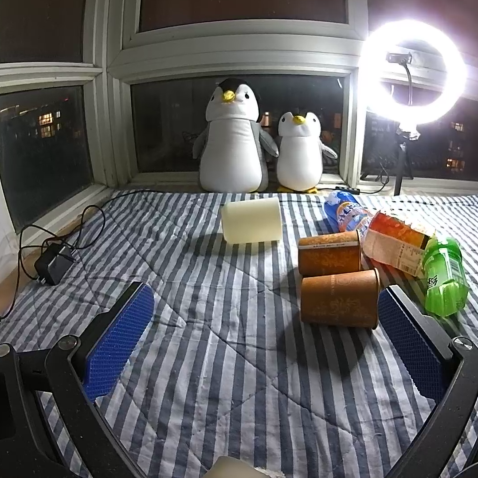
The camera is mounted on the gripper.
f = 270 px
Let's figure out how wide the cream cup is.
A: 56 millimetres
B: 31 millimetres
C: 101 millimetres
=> C
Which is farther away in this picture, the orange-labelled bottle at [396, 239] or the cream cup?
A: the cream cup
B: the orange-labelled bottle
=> A
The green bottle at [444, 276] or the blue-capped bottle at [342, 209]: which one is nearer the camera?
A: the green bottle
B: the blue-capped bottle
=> A
